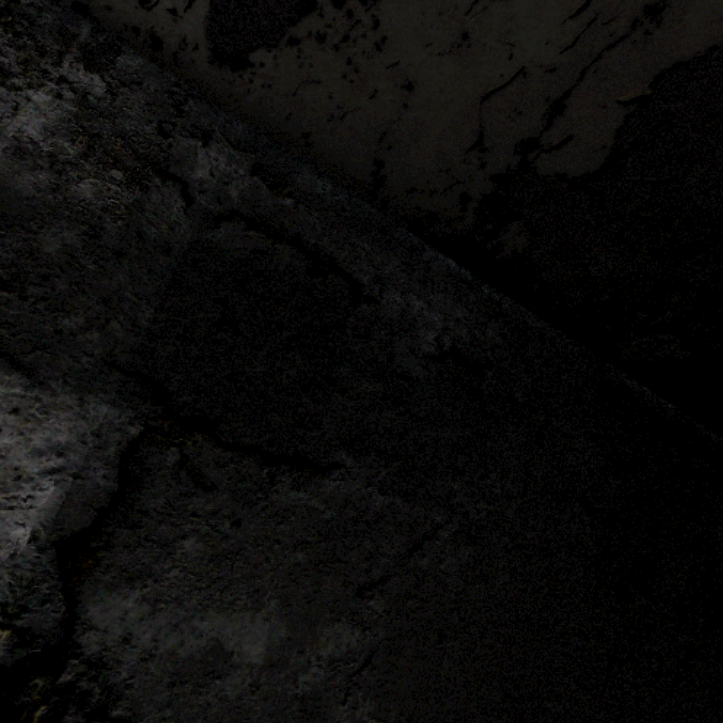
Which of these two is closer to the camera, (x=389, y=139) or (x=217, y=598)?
(x=217, y=598)

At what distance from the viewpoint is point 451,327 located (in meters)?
3.15

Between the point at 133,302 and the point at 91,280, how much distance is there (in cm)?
19

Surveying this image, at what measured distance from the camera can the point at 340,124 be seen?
8.73ft

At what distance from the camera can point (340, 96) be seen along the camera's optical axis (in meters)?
2.53

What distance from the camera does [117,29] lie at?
8.09 feet

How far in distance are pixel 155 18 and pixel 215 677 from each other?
9.92ft

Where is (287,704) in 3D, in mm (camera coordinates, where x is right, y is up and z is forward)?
(-316, -1466, 1872)

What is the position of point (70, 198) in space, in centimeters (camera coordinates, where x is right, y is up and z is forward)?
(-130, 72, 211)

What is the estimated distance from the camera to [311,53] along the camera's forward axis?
2372 mm

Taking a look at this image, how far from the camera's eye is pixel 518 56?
2202 mm

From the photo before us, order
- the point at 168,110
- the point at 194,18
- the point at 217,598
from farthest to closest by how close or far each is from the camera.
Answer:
the point at 168,110
the point at 194,18
the point at 217,598

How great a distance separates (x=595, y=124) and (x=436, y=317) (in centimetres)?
129

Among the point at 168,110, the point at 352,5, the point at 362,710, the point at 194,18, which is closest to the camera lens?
the point at 362,710

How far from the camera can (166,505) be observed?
1891 mm

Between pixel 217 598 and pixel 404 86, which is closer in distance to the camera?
pixel 217 598

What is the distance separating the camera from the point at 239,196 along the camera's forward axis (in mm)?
2595

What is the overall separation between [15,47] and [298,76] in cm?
129

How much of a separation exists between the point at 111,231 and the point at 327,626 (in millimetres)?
2072

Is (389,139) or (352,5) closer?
(352,5)

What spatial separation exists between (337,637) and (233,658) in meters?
0.49

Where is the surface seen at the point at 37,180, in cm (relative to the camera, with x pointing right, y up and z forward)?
(-142, 78, 206)

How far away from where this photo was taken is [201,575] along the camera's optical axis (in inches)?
73.6
